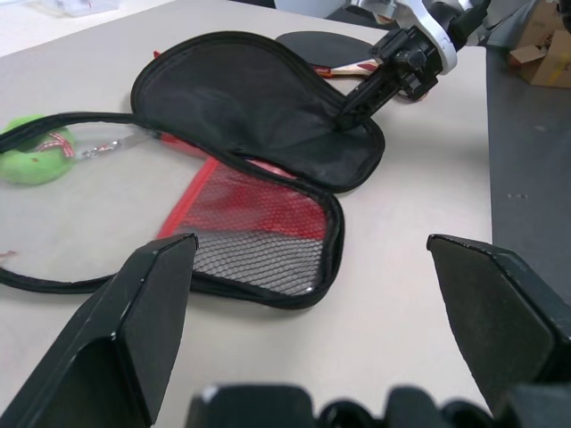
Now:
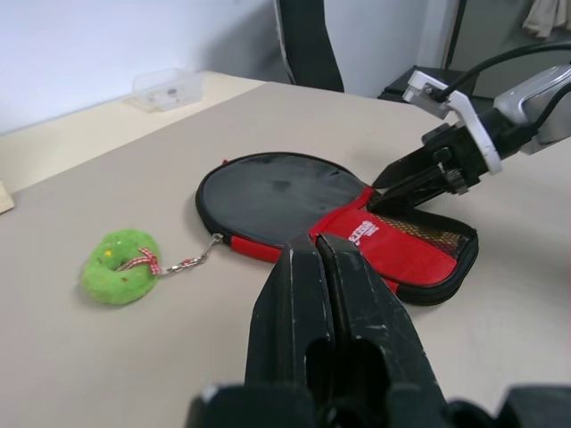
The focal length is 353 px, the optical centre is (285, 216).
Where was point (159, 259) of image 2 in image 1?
[73, 143]
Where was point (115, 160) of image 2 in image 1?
[19, 61]
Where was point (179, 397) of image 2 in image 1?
[97, 251]
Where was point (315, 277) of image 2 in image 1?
on the gripper
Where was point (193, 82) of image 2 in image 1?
out of view
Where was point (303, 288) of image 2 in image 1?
on the gripper
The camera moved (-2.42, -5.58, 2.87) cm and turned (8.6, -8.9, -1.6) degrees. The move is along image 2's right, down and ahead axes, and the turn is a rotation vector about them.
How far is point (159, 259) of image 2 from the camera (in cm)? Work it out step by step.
Same point in image 1: (73, 143)
Lens distortion: small
Corrected for the turn = (73, 143) rotated by (-8.6, 8.9, 1.6) degrees = (146, 196)
Parallax in y = 196 - 259 = -63 px
Pixels from centre = 196 - 216 = -20 px
Depth = (focal length * move down - pixels from centre * move ahead) / parallax = (353 * (-5.58) - (-20) * 2.87) / (-63) = (-1969.74 - (-57.4)) / (-63) = -1912.34 / (-63) = 30.4 cm
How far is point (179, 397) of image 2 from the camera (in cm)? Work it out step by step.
Same point in image 1: (97, 251)
Lens distortion: small
Corrected for the turn = (97, 251) rotated by (-8.6, 8.9, 1.6) degrees = (157, 297)
Parallax in y = 297 - 397 = -100 px
Pixels from centre = 297 - 216 = 81 px
Depth = (focal length * move down - pixels from centre * move ahead) / parallax = (353 * (-5.58) - 81 * 2.87) / (-100) = (-1969.74 - 232.47) / (-100) = -2202.21 / (-100) = 22.0 cm
